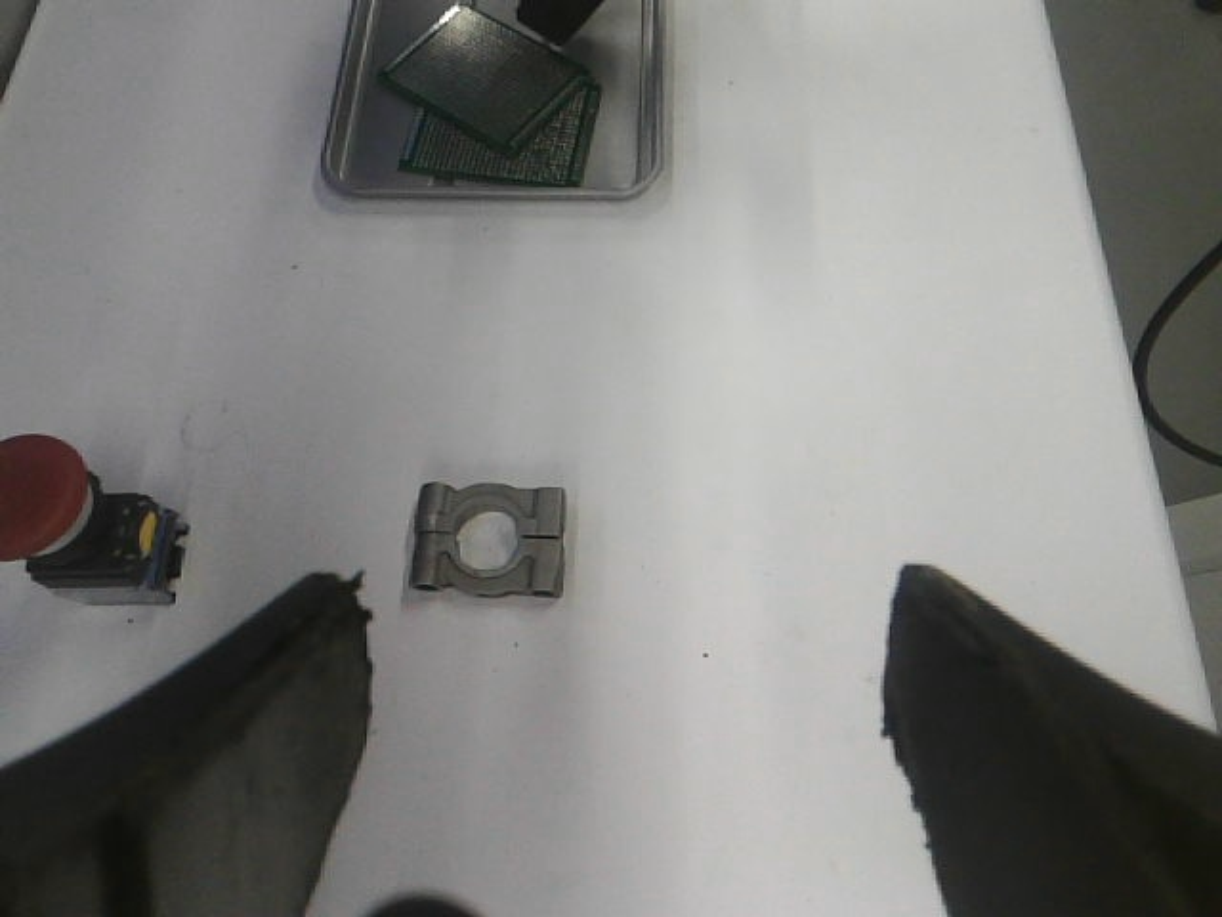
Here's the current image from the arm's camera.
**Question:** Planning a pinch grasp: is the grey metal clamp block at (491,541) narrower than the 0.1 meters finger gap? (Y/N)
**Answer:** Y

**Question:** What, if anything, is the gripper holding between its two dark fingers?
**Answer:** Nothing

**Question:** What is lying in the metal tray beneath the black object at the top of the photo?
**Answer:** Two overlapping green circuit boards are lying in the metal tray.

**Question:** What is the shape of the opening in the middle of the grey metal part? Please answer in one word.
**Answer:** Round

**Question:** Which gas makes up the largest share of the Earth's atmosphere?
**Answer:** Nitrogen

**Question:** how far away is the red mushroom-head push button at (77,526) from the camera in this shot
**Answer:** ~0.282 meters

